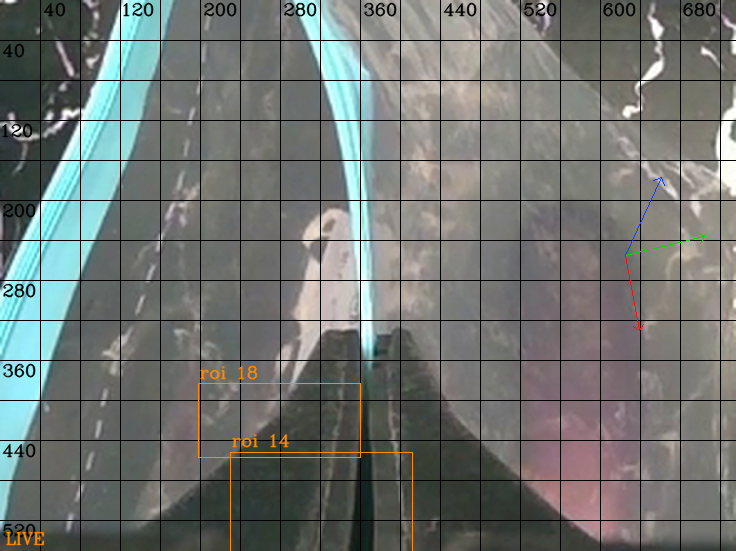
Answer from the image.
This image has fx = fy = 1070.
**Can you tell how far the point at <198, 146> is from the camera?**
About 43.0 cm from the camera.

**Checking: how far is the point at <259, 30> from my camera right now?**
It's roughly 42.8 cm from the lens.

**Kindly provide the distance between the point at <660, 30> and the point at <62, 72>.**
Looks like 24.4 cm.

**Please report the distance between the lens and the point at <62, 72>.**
44.7 cm.

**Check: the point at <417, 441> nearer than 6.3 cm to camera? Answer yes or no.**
No.

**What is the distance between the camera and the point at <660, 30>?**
The point at <660, 30> sits about 39.7 cm away.

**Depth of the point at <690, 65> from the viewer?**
39.3 cm from the camera.

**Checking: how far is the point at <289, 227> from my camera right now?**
Around 41.8 cm.

